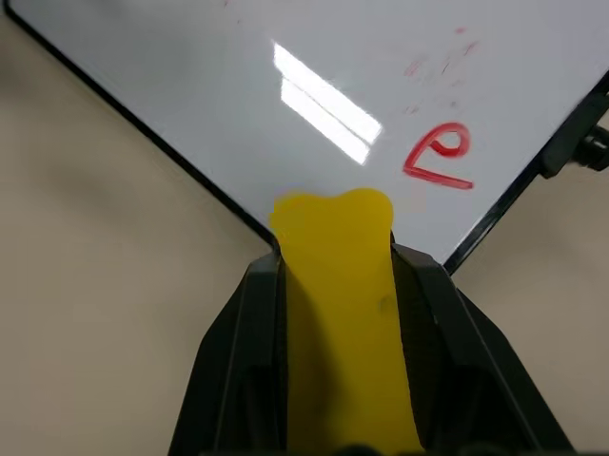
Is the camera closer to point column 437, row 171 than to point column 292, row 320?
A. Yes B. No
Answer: B
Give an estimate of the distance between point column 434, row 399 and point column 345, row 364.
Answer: 0.021m.
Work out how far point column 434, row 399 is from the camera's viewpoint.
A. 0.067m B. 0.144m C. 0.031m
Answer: A
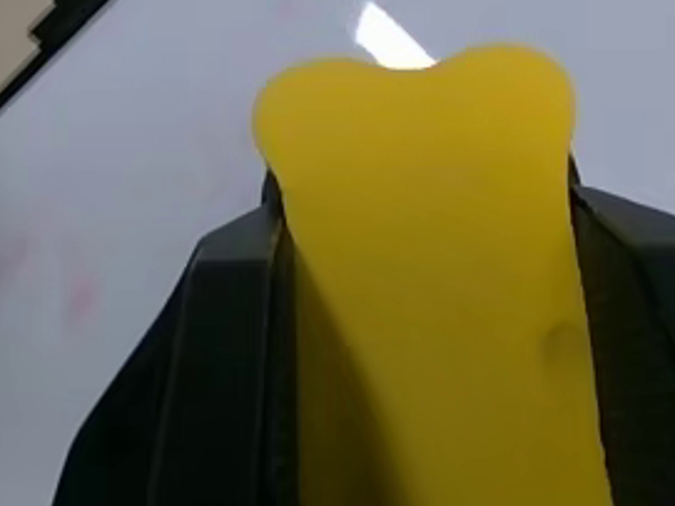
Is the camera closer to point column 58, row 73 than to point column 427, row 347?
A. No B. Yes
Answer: A
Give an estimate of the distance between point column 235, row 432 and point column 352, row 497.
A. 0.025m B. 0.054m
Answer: A
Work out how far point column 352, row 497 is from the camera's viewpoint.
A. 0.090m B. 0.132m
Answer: A
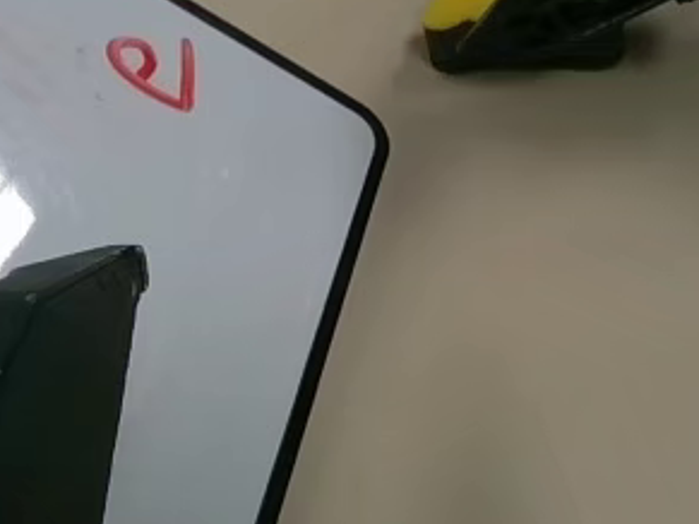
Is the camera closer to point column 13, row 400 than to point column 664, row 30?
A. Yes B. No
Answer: A
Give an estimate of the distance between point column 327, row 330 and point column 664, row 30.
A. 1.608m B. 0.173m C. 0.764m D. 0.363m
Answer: B
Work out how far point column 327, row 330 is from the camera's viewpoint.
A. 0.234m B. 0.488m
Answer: A
